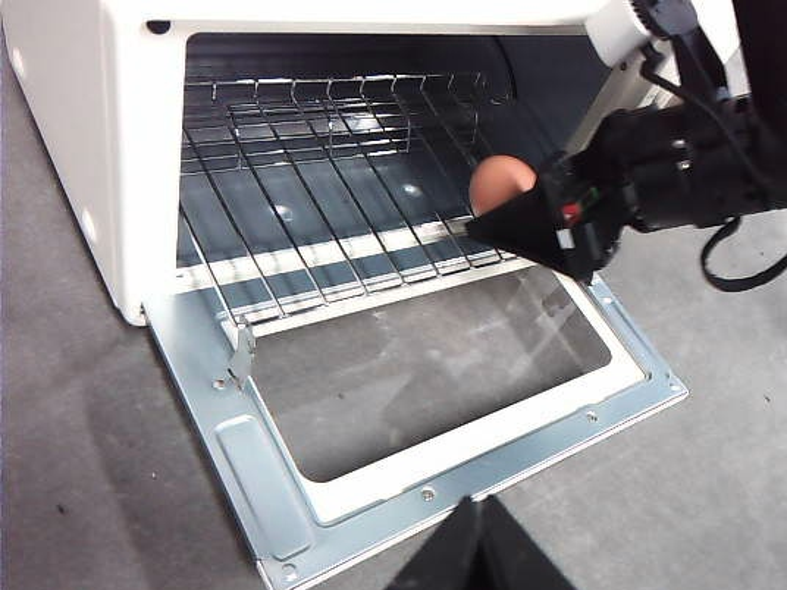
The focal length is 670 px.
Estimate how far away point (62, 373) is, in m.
0.340
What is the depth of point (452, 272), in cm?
44.2
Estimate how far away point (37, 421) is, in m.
0.322
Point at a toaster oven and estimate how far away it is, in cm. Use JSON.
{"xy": [266, 160], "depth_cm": 44.6}
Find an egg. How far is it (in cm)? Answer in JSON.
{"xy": [504, 176], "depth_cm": 40.1}
